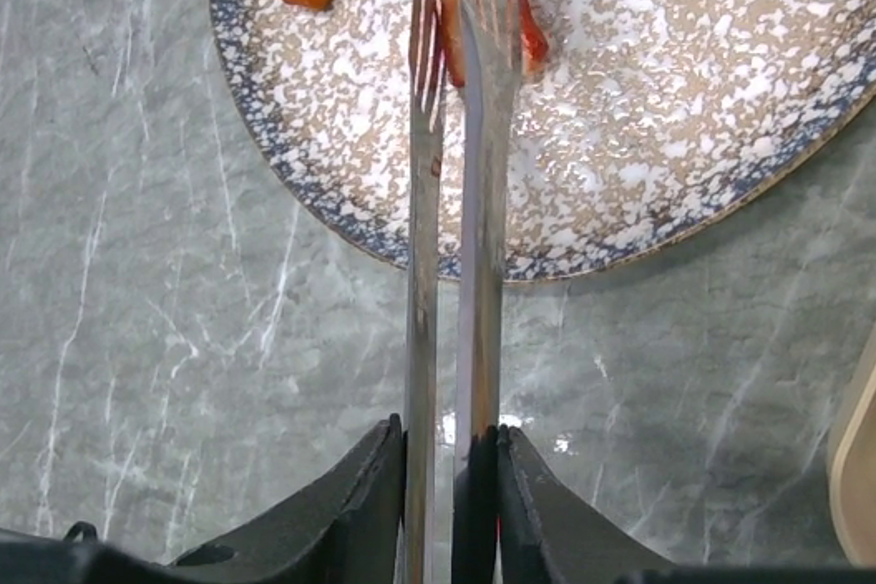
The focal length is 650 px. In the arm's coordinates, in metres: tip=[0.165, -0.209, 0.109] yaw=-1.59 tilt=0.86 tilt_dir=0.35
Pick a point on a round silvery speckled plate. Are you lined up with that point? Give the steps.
Round silvery speckled plate: at (700, 75)
Where the gripper would land if lowered vertically: (569, 384)
Offset right in the image ≈ 0.044 m
Offset up in the image ≈ 0.104 m
Image right, in the arm's axes = (cos(yaw), sin(yaw)) = (cos(-1.59), sin(-1.59)) = (-0.019, -1.000)
Image up, in the arm's axes = (-sin(yaw), cos(yaw)) = (1.000, -0.019)
Move = offset right × image right + offset up × image up = 0.044 × (-0.019, -1.000) + 0.104 × (1.000, -0.019) = (0.103, -0.046) m
Goal = tip + move = (0.165, -0.209) + (0.103, -0.046) = (0.268, -0.255) m
Distance to move = √(0.103² + (-0.046)²) = 0.113 m
Lined up (within 0.02 m)? 0.113 ≥ 0.02, so no
